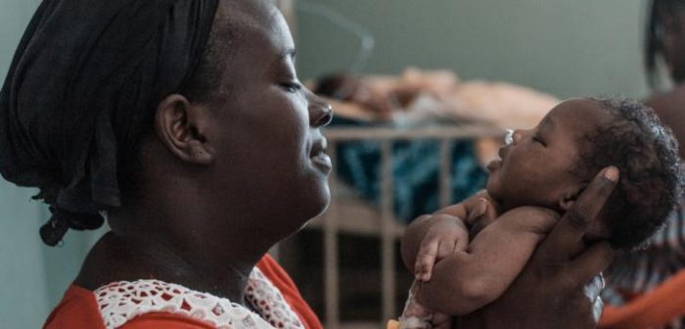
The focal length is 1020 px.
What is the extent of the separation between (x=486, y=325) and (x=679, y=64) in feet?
5.06

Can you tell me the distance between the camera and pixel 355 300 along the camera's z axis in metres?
4.20

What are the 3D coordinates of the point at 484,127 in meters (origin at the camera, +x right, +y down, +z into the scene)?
(0.52, -0.13, 3.71)

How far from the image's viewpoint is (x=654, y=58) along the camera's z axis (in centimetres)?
275

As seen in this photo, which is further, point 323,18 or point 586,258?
point 323,18

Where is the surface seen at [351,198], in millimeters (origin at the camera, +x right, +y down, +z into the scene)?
(33, 122, 3689)

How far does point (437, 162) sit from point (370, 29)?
1871mm

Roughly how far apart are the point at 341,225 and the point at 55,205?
257cm

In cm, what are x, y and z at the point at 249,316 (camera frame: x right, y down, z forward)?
(-11, 17, 116)

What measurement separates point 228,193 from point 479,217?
0.35 metres

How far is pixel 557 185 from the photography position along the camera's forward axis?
52.1 inches

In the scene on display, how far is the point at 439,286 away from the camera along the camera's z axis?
1264 millimetres

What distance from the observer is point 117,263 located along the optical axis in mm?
1182

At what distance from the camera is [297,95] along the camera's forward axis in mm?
1231

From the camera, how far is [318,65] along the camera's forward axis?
17.6ft

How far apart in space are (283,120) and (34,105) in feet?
0.91

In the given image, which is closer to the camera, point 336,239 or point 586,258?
point 586,258

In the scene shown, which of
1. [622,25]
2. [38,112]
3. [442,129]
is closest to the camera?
[38,112]

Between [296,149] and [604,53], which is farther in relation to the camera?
[604,53]

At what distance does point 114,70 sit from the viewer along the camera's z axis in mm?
1105

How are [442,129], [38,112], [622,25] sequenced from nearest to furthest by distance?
[38,112]
[442,129]
[622,25]

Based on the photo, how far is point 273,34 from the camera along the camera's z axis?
1.20m

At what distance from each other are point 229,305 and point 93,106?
0.27 m
